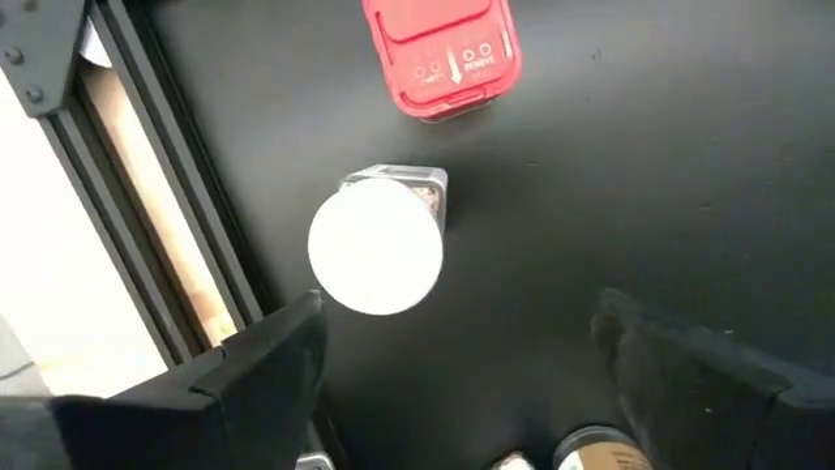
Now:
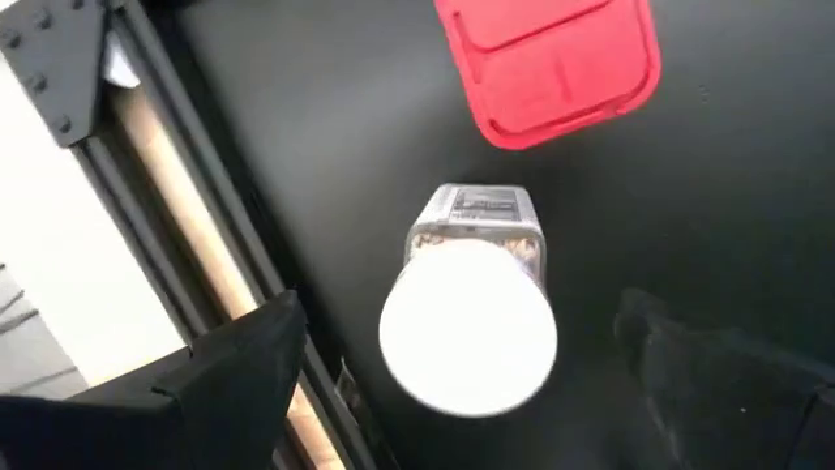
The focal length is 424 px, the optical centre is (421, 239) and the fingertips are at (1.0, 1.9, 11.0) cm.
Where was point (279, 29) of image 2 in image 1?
[243, 30]
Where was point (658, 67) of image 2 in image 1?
[519, 60]
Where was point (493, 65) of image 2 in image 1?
[403, 53]
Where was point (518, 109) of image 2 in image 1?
[421, 85]
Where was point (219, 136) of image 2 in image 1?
[184, 117]
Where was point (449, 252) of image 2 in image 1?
[366, 187]
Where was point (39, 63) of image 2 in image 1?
[19, 40]
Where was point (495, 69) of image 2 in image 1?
[404, 56]
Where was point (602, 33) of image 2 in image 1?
[479, 35]
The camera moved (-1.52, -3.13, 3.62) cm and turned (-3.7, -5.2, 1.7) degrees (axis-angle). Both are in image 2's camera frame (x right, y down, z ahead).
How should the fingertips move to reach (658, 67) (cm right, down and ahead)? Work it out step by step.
Same point in image 1: (519, 60)
Lens distortion: small
Corrected for the turn = (519, 60) rotated by (3.7, 5.2, -1.7) degrees = (558, 18)
Shift in x = 558 - 658 = -100 px
Pixels from centre = 558 - 421 = 137 px
Depth = (focal length * move right - pixels from centre * move ahead) / shift = (424 * (-1.52) - 137 * 3.62) / (-100) = (-644.48 - 495.94) / (-100) = -1140.42 / (-100) = 11.4 cm
Right of the camera = (x - centre x) * depth / focal length = (658 - 421) * 11.4 / 424 = 6.4 cm
Down from the camera = (y - centre y) * depth / focal length = (67 - 239) * 11.4 / 424 = -4.6 cm
From the fingertips = (right, down, depth) - fingertips = (6.4, -4.6, 11.4) - (1.0, 1.9, 11.0) = (5.4, -6.5, 0.4) cm
Is that point where the fingertips would close? no
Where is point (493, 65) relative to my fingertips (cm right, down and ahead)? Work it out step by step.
Same point in image 1: (403, 53)
Lens distortion: small
Corrected for the turn = (403, 53) rotated by (3.7, 5.2, -1.7) degrees = (435, 19)
Shift in x = 435 - 493 = -58 px
Pixels from centre = 435 - 421 = 14 px
Depth = (focal length * move right - pixels from centre * move ahead) / shift = (424 * (-1.52) - 14 * 3.62) / (-58) = (-644.48 - 50.68) / (-58) = -695.16 / (-58) = 12.0 cm
Right of the camera = (x - centre x) * depth / focal length = (493 - 421) * 12.0 / 424 = 2.0 cm
Down from the camera = (y - centre y) * depth / focal length = (65 - 239) * 12.0 / 424 = -4.9 cm
From the fingertips = (right, down, depth) - fingertips = (2.0, -4.9, 12.0) - (1.0, 1.9, 11.0) = (1.0, -6.8, 1.0) cm
Is that point where the fingertips would close? no
